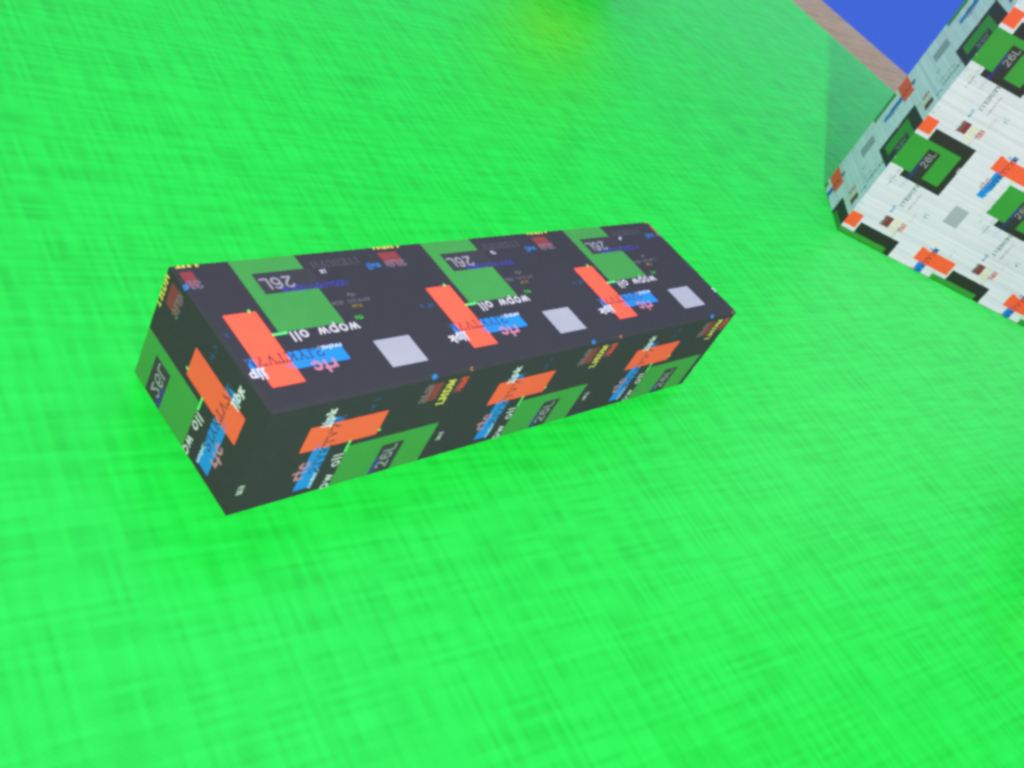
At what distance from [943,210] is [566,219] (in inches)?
9.38

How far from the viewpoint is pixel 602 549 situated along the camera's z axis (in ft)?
0.988

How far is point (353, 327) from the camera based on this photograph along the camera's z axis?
0.261 metres

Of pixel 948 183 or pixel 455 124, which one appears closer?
pixel 455 124

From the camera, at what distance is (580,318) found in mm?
313

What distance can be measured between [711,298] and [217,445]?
0.603 ft

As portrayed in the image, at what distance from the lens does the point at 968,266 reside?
57.4 cm

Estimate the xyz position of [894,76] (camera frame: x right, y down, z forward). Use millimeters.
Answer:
(1890, -1519, 5210)

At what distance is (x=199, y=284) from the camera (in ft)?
0.809

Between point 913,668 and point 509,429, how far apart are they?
14.6cm

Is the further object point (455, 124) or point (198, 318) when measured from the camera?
point (455, 124)

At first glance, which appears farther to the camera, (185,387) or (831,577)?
(831,577)

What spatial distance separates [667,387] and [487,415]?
0.100 m

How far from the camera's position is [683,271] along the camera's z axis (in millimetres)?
365

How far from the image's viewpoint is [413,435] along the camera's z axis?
0.278 meters

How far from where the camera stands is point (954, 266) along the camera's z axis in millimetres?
575

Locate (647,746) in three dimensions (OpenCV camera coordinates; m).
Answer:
(0.033, 0.088, 0.257)
